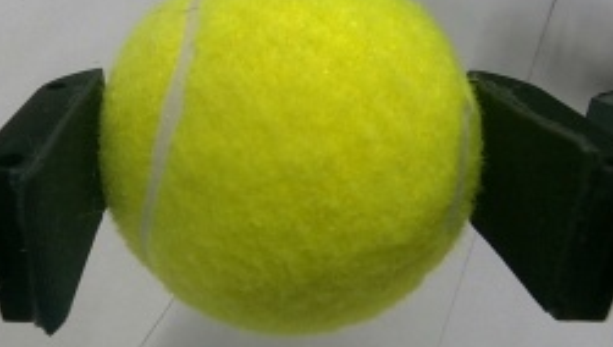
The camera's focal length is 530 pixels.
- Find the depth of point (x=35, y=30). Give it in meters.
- about 0.218m
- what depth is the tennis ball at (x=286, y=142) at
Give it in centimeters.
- about 7.1cm
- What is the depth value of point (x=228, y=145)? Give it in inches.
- about 2.8in
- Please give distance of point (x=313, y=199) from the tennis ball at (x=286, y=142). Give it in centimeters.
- about 0.9cm
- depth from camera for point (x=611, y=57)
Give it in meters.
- about 0.343m
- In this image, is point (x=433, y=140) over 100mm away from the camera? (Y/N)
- N
